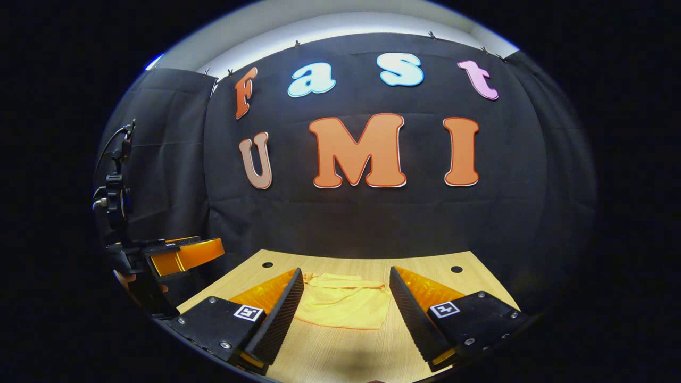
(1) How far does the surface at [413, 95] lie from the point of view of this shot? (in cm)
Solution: ~50.0 cm
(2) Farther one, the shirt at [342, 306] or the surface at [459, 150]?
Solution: the surface at [459, 150]
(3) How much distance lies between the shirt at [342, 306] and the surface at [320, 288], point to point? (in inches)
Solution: ~5.0 in
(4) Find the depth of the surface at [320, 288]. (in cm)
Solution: ~51.6 cm
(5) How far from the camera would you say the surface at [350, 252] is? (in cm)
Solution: ~75.5 cm
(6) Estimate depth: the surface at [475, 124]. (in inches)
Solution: ~17.9 in
